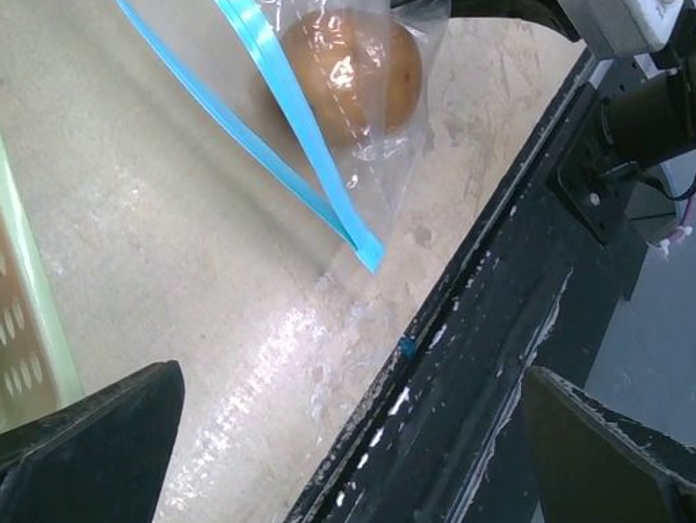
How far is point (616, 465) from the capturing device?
0.280ft

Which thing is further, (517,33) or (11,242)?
(517,33)

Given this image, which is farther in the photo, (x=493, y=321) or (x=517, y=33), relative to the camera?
(x=517, y=33)

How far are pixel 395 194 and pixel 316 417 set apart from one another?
129 millimetres

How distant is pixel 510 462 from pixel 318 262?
157mm

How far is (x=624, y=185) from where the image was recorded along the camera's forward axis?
45.1 centimetres

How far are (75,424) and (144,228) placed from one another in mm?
160

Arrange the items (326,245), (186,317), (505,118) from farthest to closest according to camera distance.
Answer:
(505,118), (326,245), (186,317)

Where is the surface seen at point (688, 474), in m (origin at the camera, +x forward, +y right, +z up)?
(0.075, 0.046, -0.029)

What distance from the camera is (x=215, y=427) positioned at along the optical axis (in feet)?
0.806

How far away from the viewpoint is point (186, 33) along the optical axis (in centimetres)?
28.4

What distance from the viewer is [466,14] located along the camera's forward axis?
11.72 inches

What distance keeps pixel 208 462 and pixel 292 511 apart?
45 mm

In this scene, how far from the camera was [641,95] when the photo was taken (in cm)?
42.2

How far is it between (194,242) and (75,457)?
17.1 centimetres

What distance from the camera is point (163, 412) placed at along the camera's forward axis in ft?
0.442

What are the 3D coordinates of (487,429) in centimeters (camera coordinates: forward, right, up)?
(32.1, 7.9, -9.4)

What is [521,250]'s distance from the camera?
37.7 cm

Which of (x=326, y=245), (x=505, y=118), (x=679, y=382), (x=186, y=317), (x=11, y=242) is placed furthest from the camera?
(x=679, y=382)

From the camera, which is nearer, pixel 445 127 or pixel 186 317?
pixel 186 317

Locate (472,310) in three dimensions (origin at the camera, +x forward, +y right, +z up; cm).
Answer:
(34.1, 7.4, -2.9)

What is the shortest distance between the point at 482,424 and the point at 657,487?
0.259m

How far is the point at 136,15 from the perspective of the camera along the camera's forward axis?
26.5cm
